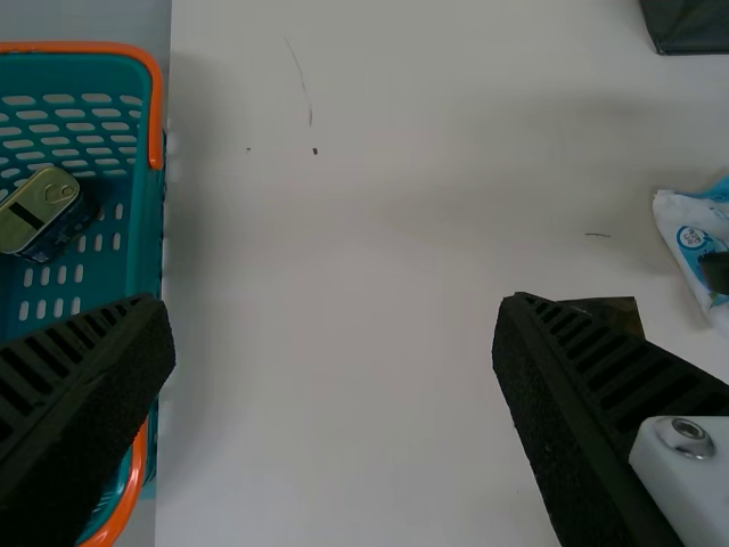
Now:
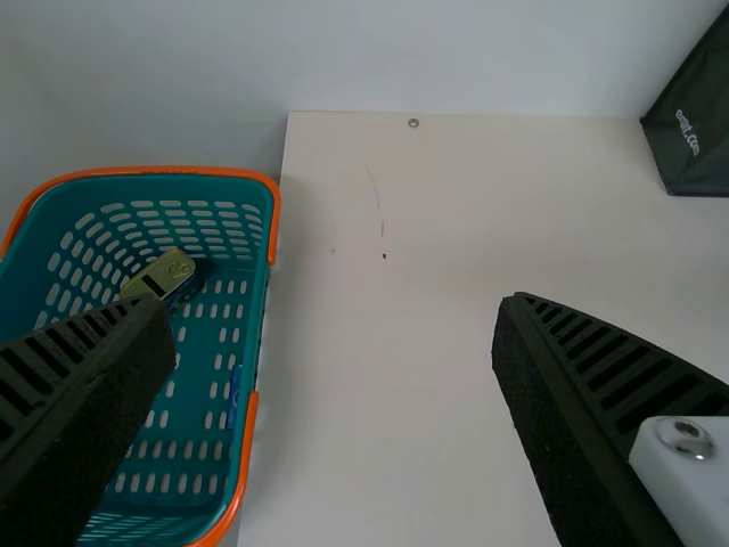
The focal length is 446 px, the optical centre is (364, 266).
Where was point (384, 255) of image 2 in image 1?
[313, 156]
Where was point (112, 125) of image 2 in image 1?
out of view
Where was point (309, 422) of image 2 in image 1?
[233, 367]
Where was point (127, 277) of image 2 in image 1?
out of view
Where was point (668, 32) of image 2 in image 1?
out of view
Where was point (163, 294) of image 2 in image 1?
[41, 225]
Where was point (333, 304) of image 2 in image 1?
[252, 218]
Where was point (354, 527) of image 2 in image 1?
[300, 486]
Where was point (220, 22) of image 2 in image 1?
out of view
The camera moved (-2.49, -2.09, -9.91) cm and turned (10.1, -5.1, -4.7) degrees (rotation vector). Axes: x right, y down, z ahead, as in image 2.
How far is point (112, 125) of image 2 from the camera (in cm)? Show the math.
In image 1: out of view, so can't triangulate
Depth by eye ≈ 63.1 cm
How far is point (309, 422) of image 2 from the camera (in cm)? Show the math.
In image 1: (233, 367)
Lens distortion: small
Corrected for the turn = (233, 367) rotated by (-10.1, 5.1, 4.7) degrees = (258, 440)
Shift in x = 258 − 309 = -51 px
Pixels from centre = 258 − 364 = -106 px
Depth = (focal length × move right − pixels from centre × move ahead) / shift = (446 × (-2.49) − (-106) × (-9.91)) / (-51) = (-1110.54 − 1050.46) / (-51) = -2161 / (-51) = 42.4 cm
